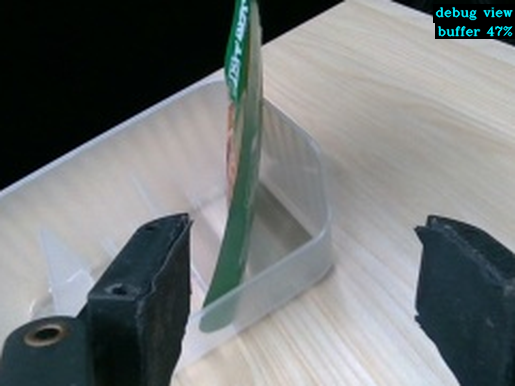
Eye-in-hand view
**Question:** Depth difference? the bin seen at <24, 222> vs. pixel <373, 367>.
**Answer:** By about 0.069 metres.

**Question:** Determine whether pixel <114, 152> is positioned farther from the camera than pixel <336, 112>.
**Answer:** no

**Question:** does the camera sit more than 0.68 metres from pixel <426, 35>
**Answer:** no

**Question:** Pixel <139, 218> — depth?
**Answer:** About 0.364 metres from the camera.

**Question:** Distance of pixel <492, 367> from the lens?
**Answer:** Roughly 0.075 metres from the viewpoint.

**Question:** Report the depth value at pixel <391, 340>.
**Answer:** It's about 0.262 metres away.

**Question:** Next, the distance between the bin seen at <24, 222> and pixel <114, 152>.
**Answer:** It comes to 0.079 metres.

